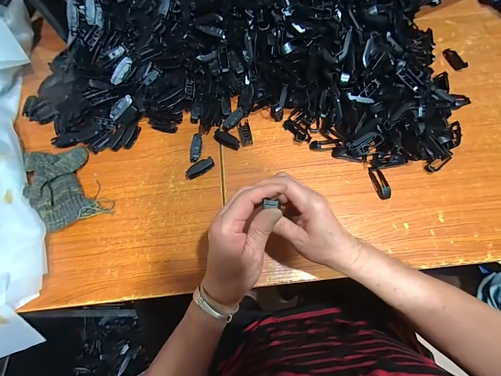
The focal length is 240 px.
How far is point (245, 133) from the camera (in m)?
0.41
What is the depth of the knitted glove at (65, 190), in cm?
38.9
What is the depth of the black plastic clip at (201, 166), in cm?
40.4
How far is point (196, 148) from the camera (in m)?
0.41
